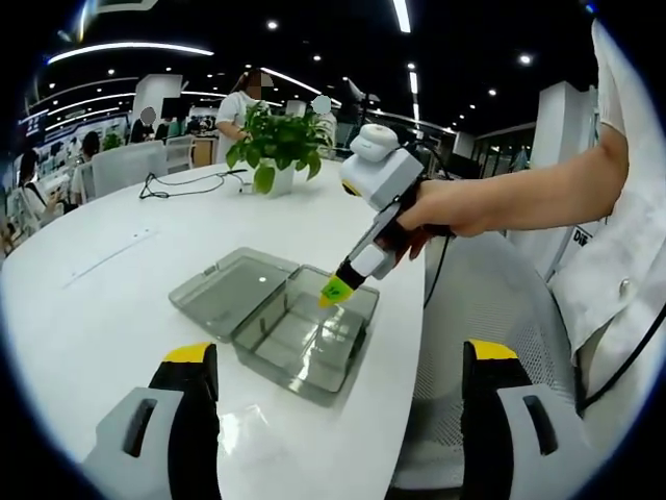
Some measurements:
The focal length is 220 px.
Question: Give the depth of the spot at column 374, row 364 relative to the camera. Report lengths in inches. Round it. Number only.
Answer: 9

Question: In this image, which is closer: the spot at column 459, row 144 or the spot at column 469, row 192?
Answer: spot at column 469, row 192

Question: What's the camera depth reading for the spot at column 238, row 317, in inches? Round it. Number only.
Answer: 9

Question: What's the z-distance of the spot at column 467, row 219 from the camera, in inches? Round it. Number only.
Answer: 7

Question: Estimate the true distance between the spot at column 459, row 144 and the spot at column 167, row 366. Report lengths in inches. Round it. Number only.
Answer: 236

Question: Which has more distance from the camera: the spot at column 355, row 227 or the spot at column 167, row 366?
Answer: spot at column 355, row 227

